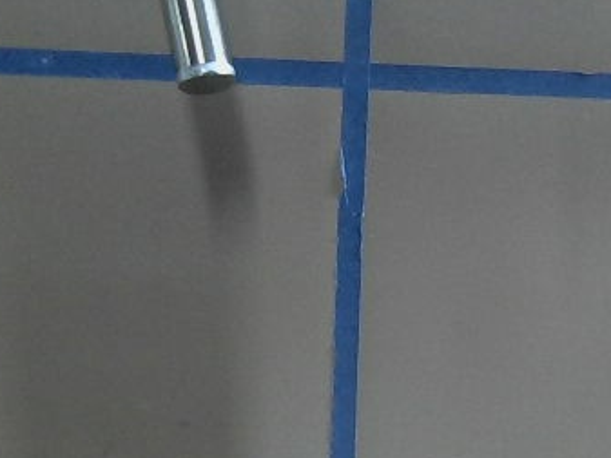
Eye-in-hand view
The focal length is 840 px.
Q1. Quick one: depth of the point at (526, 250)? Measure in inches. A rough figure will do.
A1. about 13 in

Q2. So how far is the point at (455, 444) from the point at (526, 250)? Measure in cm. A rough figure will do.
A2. about 8 cm

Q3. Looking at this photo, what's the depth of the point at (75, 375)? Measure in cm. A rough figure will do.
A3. about 34 cm

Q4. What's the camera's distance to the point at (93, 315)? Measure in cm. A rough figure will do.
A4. about 34 cm

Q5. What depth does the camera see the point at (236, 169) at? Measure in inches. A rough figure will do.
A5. about 13 in

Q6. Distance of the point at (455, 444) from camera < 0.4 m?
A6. yes

